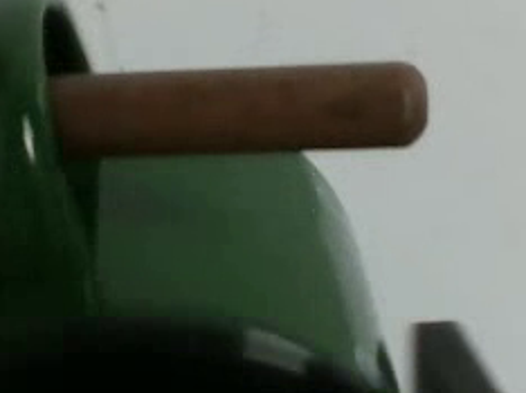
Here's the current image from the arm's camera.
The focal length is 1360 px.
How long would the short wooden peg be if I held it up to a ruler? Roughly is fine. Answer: 5 cm.
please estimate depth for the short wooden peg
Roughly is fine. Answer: 15 cm.
